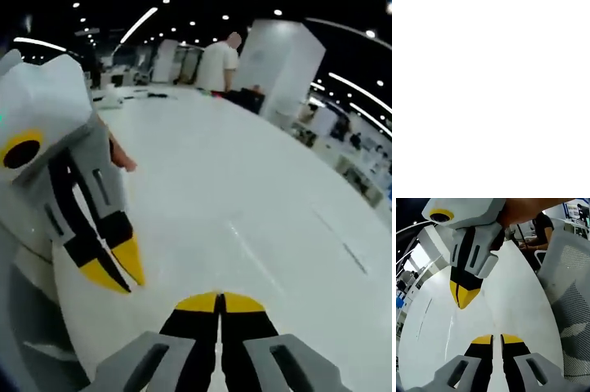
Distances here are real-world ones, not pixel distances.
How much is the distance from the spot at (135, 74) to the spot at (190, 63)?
60.1 inches.

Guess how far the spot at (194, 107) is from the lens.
35.0 inches.

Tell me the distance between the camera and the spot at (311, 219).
14.5 inches.

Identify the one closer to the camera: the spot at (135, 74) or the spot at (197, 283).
The spot at (197, 283).

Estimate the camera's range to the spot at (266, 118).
82.8 inches.

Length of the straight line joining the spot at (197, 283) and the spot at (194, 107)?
36.0 inches.

